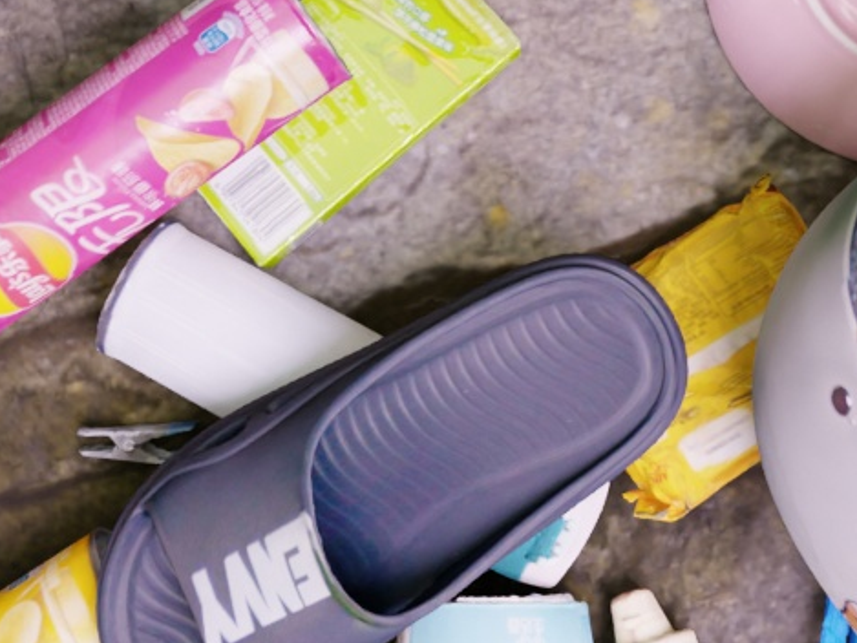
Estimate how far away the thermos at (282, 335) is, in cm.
72.5
